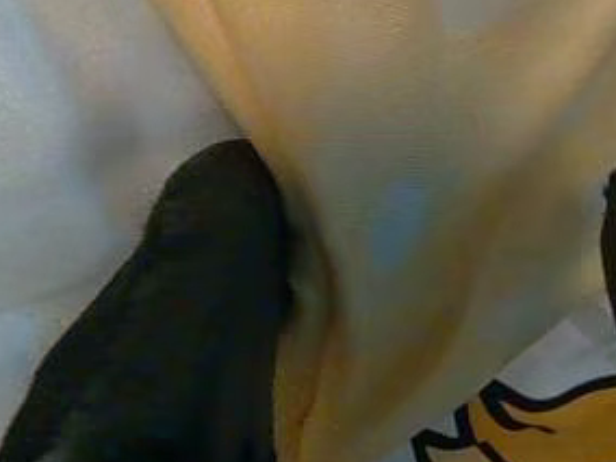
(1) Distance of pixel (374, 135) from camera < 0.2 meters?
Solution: yes
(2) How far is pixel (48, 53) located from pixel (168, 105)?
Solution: approximately 0.013 meters
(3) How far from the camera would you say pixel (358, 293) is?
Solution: approximately 0.104 meters
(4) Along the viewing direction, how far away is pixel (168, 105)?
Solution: approximately 0.094 meters
